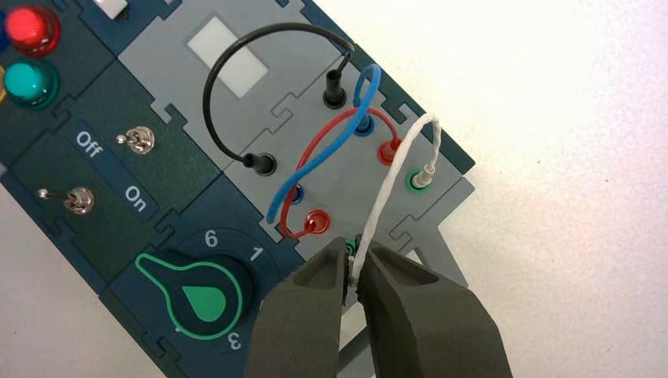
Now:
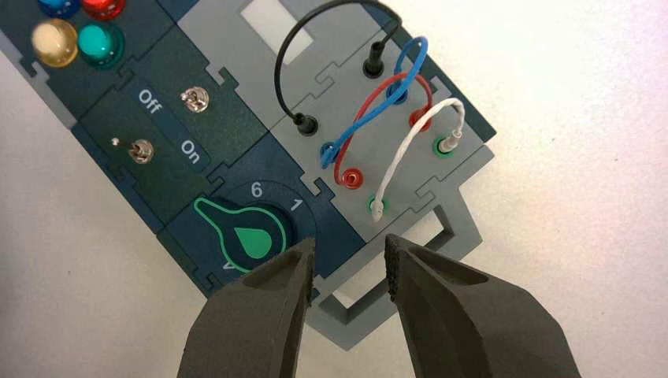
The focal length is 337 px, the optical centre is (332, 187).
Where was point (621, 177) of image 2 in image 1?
[614, 199]
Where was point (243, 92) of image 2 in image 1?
[192, 130]
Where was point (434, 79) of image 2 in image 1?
[403, 107]
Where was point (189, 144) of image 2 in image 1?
[134, 190]
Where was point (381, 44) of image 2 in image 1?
[337, 73]
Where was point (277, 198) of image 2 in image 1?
[235, 247]
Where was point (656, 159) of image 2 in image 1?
[649, 178]
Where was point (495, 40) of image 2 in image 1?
[470, 60]
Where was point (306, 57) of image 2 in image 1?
[261, 88]
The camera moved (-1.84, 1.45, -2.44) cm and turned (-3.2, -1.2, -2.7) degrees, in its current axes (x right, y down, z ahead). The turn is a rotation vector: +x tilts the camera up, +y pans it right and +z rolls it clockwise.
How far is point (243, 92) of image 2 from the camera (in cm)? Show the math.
In image 1: (192, 130)
Lens distortion: small
Corrected for the turn = (192, 130) rotated by (3.2, 1.2, 2.7) degrees = (202, 105)
Shift in x = 202 - 243 = -41 px
Pixels from centre = 202 - 332 = -130 px
Depth = (focal length * move right - pixels from centre * move ahead) / shift = (337 * (-1.84) - (-130) * (-2.44)) / (-41) = (-620.08 - 317.2) / (-41) = -937.28 / (-41) = 22.9 cm
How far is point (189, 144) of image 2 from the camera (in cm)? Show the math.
In image 1: (134, 190)
Lens distortion: small
Corrected for the turn = (134, 190) rotated by (3.2, 1.2, 2.7) degrees = (144, 162)
Shift in x = 144 - 189 = -45 px
Pixels from centre = 144 - 332 = -188 px
Depth = (focal length * move right - pixels from centre * move ahead) / shift = (337 * (-1.84) - (-188) * (-2.44)) / (-45) = (-620.08 - 458.72) / (-45) = -1078.8 / (-45) = 24.0 cm
